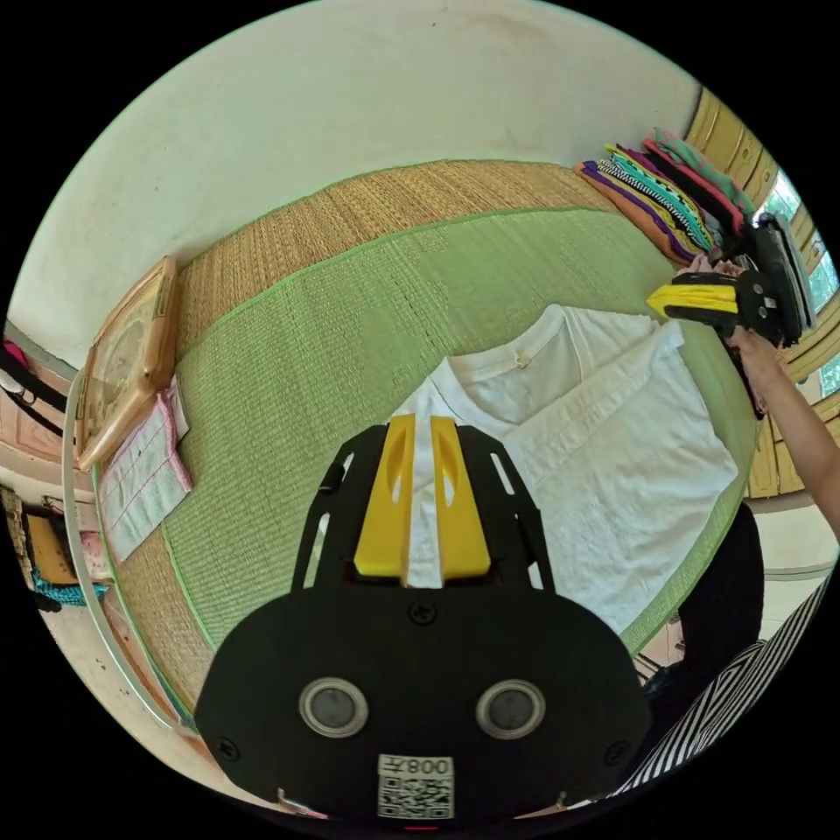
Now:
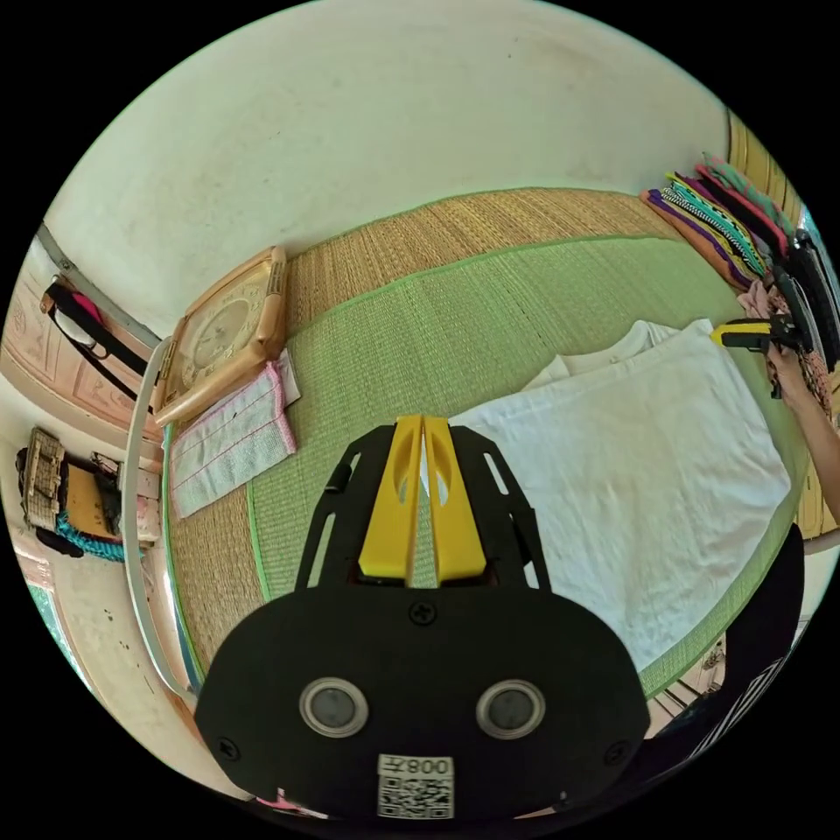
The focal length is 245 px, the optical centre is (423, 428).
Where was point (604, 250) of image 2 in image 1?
[519, 226]
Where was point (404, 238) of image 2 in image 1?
[294, 230]
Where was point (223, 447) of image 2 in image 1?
[135, 489]
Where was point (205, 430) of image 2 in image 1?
[120, 471]
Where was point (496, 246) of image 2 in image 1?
[391, 229]
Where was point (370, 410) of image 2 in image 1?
[250, 440]
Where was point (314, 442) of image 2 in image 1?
[206, 478]
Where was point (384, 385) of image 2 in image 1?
[261, 410]
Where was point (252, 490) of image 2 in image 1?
[166, 530]
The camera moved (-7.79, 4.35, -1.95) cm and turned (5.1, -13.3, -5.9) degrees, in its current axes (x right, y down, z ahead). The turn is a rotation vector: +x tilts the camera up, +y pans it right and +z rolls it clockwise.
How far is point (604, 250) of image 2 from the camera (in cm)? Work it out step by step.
Same point in image 1: (519, 226)
Lens distortion: too large to triangulate
Estimated depth ~ 34.3 cm
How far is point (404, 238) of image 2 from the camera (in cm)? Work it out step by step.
Same point in image 1: (294, 230)
Lens distortion: too large to triangulate
Estimated depth ~ 42.6 cm
